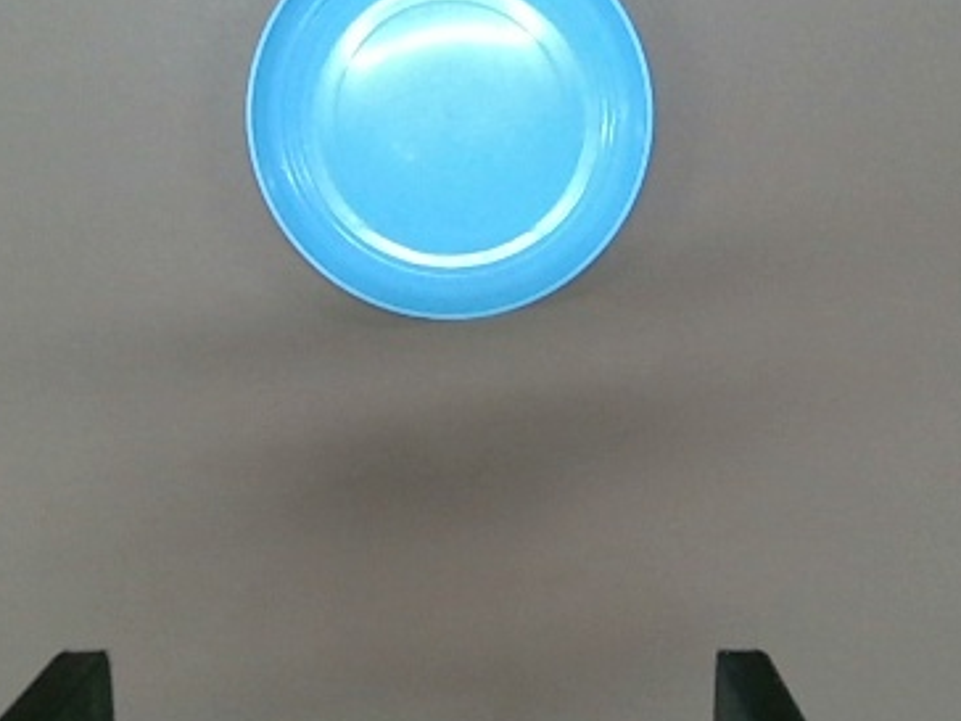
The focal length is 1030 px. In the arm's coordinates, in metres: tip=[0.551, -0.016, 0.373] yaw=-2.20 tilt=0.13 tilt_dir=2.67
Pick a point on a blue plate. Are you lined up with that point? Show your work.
Blue plate: at (452, 104)
Where the gripper would land: (444, 249)
Gap right in the image: about 0.006 m
Gap up in the image: about 0.073 m
Image right, in the arm's axes = (cos(yaw), sin(yaw)) = (cos(-2.20), sin(-2.20)) = (-0.589, -0.808)
Image up, in the arm's axes = (-sin(yaw), cos(yaw)) = (0.808, -0.589)
Move = gap right * image right + gap up * image up = 0.006 * (-0.589, -0.808) + 0.073 * (0.808, -0.589) = (0.055, -0.048) m
Goal = tip + move = (0.551, -0.016) + (0.055, -0.048) = (0.606, -0.064) m
Distance to move = sqrt(0.055^2 + (-0.048)^2) = 0.073 m
Lined up (within 0.02 m)? 0.073 >= 0.02, so no
